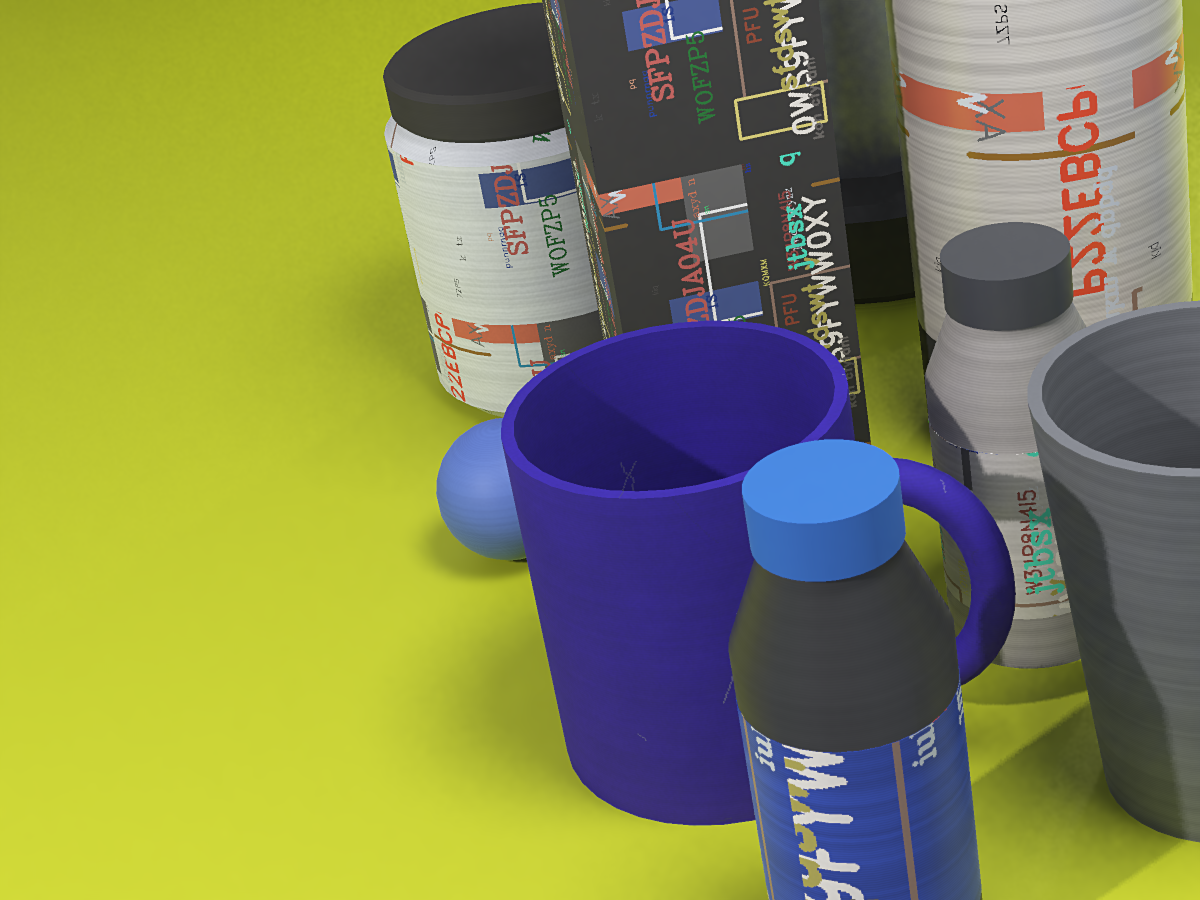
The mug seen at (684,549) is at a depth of 0.503 m.
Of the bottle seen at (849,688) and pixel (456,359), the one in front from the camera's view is the bottle seen at (849,688).
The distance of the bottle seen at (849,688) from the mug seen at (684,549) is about 0.074 m.
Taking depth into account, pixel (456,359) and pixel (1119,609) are 0.289 m apart.
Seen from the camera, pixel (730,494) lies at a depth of 0.497 m.
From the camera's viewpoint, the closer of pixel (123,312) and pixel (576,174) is pixel (576,174).
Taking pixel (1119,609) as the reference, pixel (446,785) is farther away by 0.090 m.
